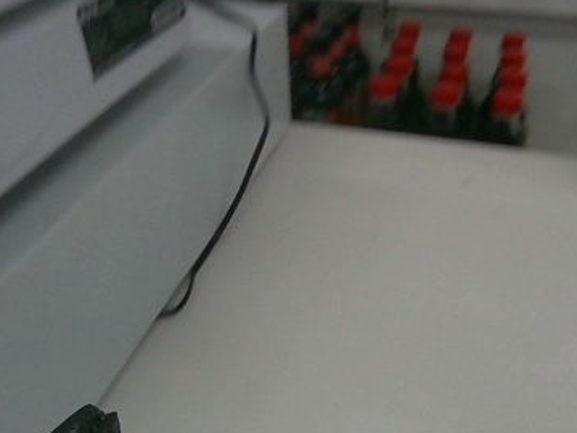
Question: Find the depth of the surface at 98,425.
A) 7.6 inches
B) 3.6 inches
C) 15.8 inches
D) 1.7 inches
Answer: B

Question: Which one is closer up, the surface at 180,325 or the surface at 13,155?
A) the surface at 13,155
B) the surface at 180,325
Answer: A

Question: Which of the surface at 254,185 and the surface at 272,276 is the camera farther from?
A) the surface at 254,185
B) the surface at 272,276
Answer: A

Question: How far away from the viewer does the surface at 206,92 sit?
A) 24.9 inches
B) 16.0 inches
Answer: B

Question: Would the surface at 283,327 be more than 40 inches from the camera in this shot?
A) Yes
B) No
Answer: B

